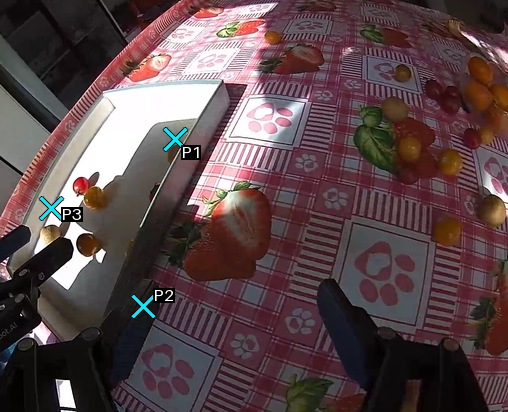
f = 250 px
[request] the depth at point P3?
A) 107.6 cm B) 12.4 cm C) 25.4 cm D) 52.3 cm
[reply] C)
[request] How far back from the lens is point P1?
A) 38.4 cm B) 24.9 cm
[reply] B)
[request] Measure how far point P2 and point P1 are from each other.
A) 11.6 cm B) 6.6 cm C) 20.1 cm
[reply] C)
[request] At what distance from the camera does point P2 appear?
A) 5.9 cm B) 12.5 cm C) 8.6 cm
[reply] C)
